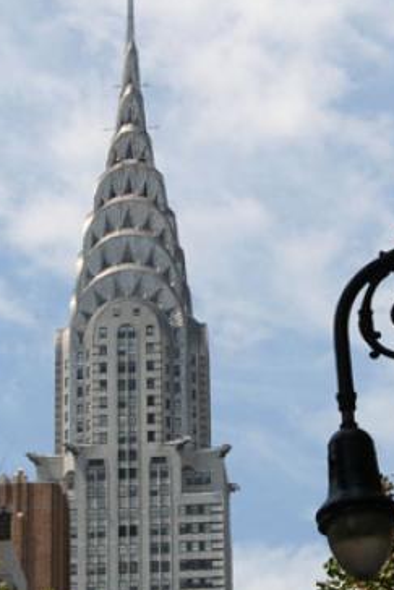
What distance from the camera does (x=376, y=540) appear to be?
1367 cm

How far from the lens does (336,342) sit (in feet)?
48.2

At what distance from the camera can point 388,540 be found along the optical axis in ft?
44.9

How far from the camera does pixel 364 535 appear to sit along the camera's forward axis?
13662 mm

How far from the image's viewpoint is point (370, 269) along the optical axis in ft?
49.7
